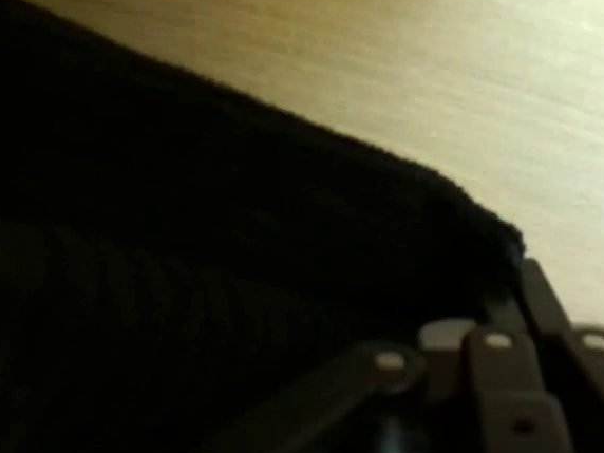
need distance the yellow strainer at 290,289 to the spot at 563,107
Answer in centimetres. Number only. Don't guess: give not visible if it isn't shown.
not visible
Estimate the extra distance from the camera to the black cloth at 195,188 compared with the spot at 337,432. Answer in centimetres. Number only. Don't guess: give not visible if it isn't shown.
7.2
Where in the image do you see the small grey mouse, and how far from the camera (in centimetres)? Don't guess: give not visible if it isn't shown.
not visible
